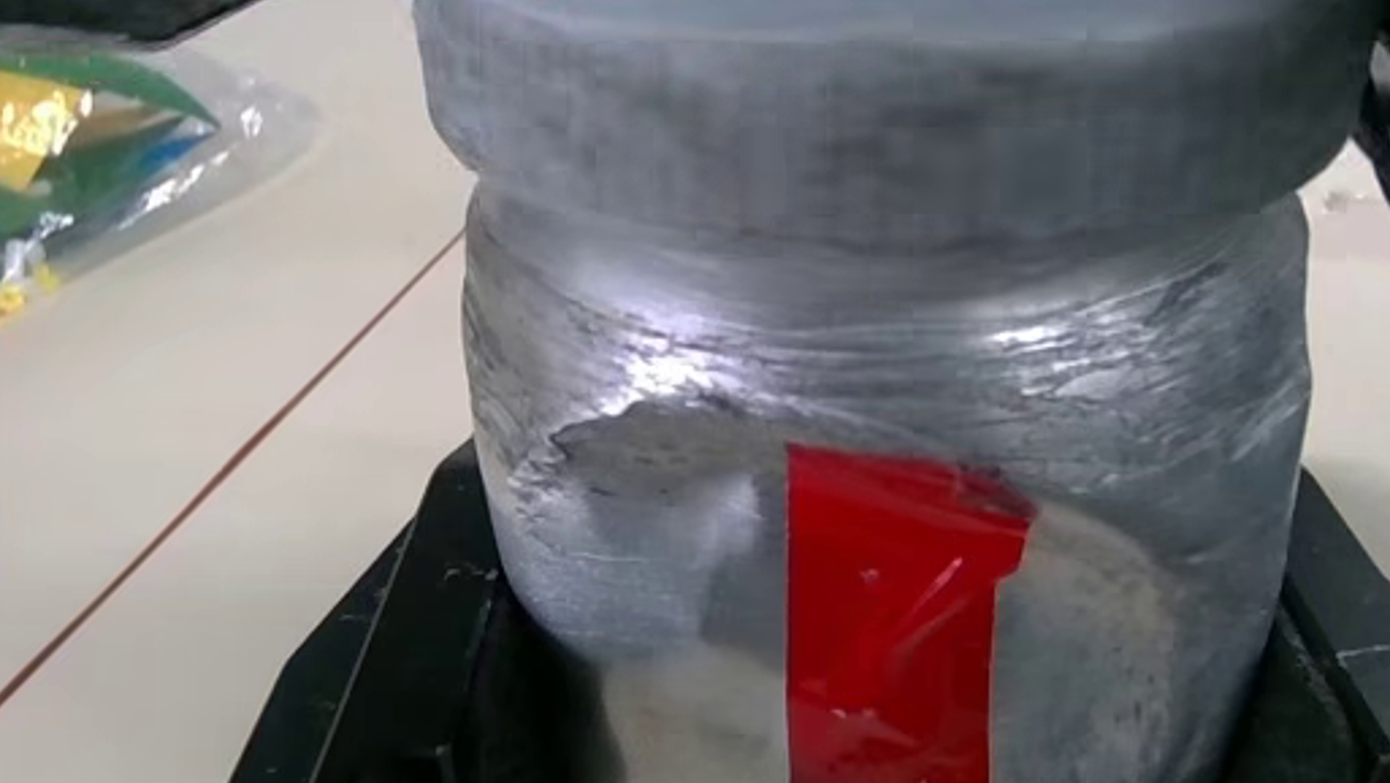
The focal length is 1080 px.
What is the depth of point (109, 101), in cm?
37.1
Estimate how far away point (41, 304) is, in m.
0.37
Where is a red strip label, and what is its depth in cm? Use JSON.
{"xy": [906, 548], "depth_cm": 5.5}
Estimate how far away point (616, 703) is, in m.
0.07
